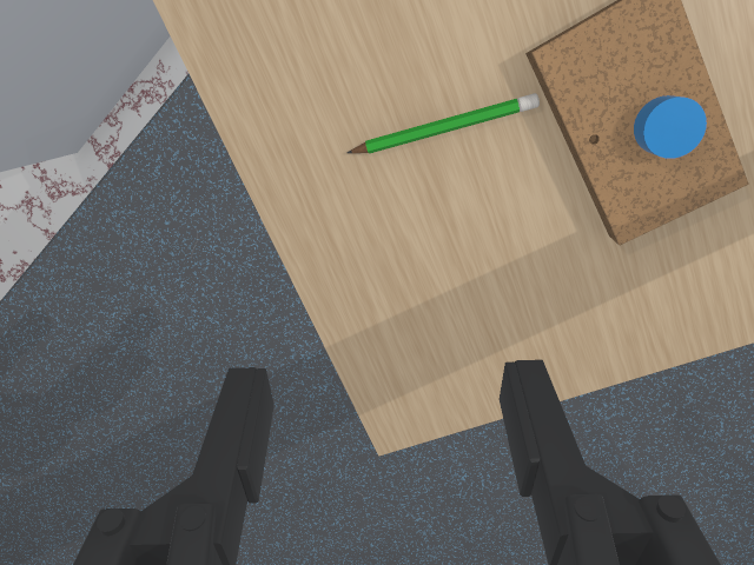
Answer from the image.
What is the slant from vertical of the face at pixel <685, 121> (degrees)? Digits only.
90
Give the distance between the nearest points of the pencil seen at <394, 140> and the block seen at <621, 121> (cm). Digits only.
0.4
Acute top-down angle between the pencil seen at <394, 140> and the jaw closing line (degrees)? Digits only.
14
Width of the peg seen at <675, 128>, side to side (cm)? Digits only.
3.3
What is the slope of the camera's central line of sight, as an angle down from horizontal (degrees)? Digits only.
69
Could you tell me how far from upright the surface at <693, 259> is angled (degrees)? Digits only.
90
